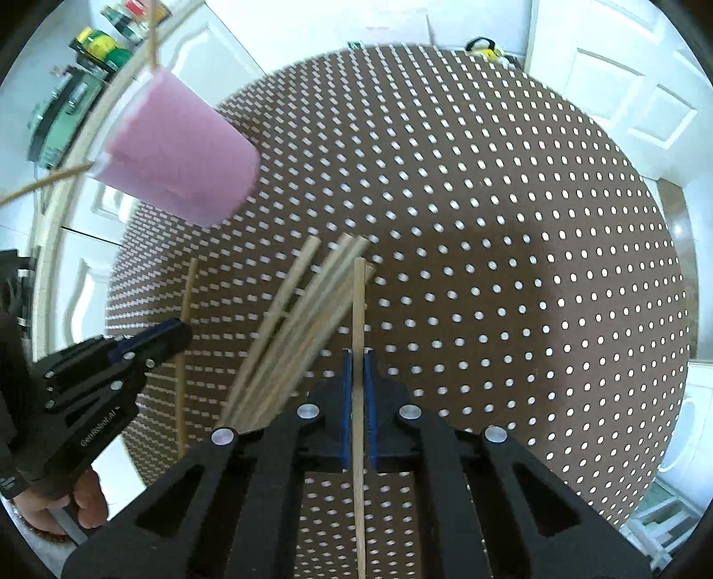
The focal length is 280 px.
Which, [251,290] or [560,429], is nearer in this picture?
[560,429]

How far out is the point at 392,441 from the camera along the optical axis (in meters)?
0.07

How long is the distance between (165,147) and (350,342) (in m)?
0.14

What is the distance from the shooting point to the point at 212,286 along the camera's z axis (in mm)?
169

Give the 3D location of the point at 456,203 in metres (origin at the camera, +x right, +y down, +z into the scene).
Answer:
(0.052, -0.045, 0.131)

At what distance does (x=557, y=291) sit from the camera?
10.8 centimetres

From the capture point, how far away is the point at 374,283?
136 mm

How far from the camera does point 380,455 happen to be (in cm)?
6.5

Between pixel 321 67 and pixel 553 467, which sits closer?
pixel 553 467

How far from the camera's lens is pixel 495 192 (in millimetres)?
124

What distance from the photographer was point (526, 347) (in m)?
0.11

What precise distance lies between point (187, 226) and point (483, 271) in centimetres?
21.2

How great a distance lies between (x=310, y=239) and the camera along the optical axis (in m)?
0.15

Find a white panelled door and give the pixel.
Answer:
[624,89]

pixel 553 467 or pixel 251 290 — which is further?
pixel 251 290

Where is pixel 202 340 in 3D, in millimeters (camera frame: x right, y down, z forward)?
(-106, 34, 166)

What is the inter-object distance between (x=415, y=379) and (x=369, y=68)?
218mm

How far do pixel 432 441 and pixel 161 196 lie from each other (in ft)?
0.59
